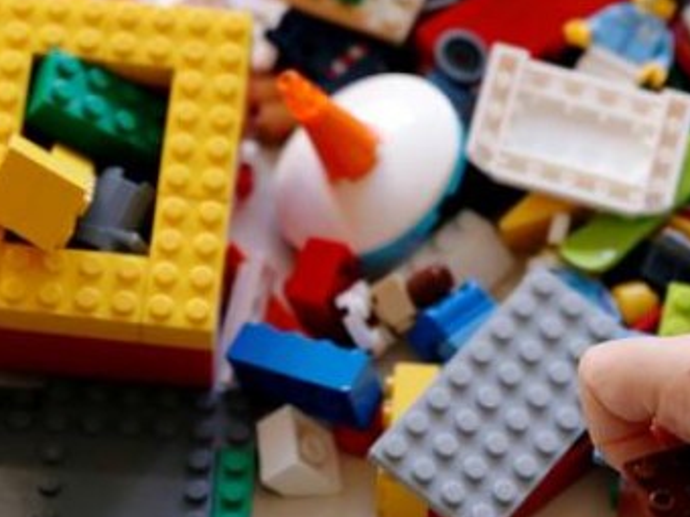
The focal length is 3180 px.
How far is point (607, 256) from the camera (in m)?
0.629
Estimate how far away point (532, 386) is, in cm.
60.4
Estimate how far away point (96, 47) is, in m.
0.610
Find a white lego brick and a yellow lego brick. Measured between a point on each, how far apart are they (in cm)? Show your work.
White lego brick: pixel (579, 134), depth ~ 63.9 cm
Yellow lego brick: pixel (183, 171), depth ~ 60.4 cm
Difference across the image ~ 7.6 cm
Depth difference = 63.9 - 60.4 = 3.5 cm
Total distance = sqrt(difference across the image**2 + depth difference**2) = sqrt(7.6**2 + 3.5**2) = 8.4 cm
